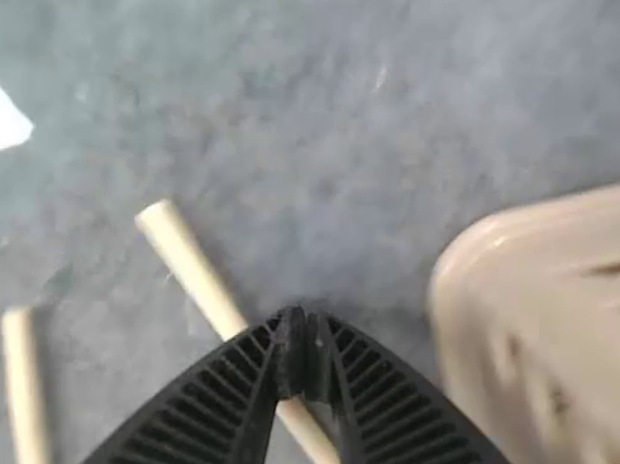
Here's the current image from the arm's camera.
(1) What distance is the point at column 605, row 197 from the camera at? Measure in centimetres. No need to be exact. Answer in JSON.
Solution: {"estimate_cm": 12}
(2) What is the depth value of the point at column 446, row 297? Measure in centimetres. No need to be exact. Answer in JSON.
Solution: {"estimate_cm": 12}
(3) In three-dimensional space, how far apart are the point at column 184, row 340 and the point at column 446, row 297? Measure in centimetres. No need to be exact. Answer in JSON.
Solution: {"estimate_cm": 6}
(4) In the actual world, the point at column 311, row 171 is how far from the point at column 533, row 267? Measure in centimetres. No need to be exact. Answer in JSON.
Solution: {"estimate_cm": 5}
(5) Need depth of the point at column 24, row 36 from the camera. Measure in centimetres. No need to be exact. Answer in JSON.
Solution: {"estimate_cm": 11}
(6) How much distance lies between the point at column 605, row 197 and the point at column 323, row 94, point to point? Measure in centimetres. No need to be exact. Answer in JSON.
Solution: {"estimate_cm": 6}
